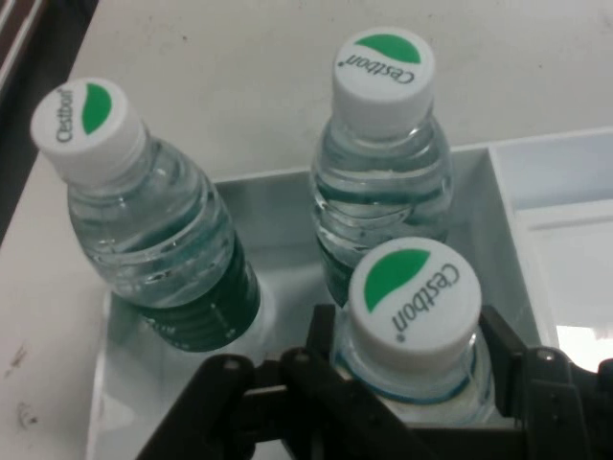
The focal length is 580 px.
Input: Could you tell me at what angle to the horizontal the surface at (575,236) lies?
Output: 4 degrees
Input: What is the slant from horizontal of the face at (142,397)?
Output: 90 degrees
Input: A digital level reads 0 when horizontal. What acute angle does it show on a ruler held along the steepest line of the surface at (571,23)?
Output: 0 degrees
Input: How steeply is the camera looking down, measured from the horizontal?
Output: 60 degrees
